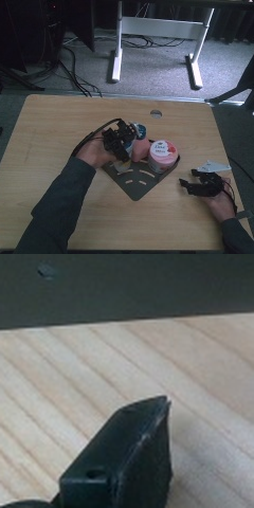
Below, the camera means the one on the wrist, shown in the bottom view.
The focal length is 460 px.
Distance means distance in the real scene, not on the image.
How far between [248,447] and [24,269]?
0.234 feet

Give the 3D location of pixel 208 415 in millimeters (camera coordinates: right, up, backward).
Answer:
(21, -9, -116)

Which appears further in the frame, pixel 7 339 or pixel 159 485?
pixel 7 339

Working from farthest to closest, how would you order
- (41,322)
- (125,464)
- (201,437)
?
(41,322) > (201,437) > (125,464)

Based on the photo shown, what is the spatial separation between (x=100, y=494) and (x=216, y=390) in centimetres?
6.1

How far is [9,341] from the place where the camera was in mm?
144

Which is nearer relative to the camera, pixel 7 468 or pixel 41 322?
pixel 7 468

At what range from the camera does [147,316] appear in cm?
13.7

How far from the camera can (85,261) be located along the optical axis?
0.403ft

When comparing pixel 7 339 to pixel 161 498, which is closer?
pixel 161 498

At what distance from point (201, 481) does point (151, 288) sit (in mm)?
54

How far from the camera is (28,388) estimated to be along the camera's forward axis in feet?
0.437

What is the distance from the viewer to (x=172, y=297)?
5.11 inches

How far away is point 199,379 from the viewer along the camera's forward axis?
12.3 cm

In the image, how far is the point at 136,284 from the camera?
12.7cm

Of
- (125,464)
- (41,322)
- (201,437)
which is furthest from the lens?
(41,322)

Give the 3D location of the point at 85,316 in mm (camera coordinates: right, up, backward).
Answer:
(-11, 18, -139)

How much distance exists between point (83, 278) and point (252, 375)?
0.050m

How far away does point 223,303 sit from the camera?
5.12 inches

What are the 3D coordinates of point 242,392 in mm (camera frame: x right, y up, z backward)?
(30, -3, -118)

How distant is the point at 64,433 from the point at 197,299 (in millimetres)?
51

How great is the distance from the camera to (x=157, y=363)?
0.129 meters
